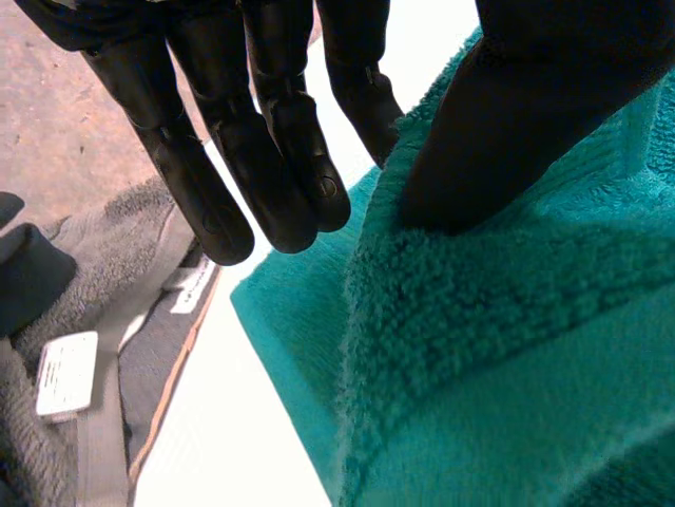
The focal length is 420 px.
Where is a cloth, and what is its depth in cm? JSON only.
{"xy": [111, 240], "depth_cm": 25.9}
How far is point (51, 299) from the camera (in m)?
0.222
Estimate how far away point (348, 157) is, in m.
0.291
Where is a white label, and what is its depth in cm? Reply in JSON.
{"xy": [69, 356], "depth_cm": 21.5}
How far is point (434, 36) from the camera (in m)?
0.345
